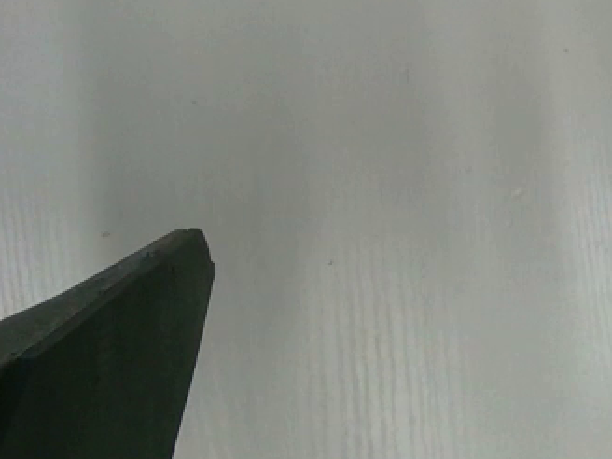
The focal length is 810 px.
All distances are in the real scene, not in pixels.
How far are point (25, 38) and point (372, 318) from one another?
0.136 meters

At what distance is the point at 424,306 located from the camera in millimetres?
273

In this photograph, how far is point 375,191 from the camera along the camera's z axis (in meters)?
0.269

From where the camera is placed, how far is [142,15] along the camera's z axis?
0.255 meters

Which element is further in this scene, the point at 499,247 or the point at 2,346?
the point at 499,247

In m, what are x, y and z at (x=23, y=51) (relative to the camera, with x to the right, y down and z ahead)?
(-0.081, -0.053, 0.249)

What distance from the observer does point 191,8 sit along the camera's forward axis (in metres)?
0.258

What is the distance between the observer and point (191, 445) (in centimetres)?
26.0

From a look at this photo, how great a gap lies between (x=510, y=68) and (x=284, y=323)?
0.118 metres

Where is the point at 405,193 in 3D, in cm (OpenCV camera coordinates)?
(3.4, -1.2, 27.1)

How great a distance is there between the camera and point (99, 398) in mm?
111

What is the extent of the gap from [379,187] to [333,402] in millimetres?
71

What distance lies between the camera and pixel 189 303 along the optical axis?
14.4 cm

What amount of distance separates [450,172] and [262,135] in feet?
0.214

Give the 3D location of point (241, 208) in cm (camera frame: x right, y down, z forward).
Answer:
(-1.9, -0.7, 26.1)

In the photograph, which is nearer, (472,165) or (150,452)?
(150,452)

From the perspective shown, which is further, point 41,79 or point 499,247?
point 499,247

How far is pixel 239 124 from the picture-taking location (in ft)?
0.855

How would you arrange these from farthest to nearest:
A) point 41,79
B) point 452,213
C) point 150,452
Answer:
point 452,213 > point 41,79 > point 150,452

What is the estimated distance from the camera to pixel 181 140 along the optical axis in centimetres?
25.8

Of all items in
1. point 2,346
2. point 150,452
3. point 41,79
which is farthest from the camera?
point 41,79

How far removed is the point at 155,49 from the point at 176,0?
0.055ft

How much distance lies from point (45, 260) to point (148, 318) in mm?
135
